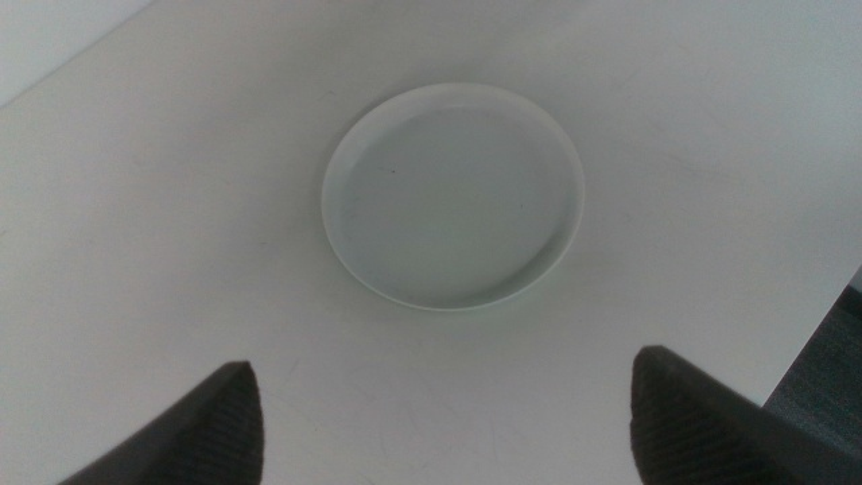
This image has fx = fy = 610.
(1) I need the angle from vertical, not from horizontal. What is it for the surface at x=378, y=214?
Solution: 88°
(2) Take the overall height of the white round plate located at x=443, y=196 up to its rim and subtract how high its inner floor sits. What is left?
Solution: 1 cm
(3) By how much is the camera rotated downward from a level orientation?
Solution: 61°
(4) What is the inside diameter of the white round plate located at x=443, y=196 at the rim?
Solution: 18 cm
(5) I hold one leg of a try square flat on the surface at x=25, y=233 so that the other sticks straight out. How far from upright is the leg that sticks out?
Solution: 0°
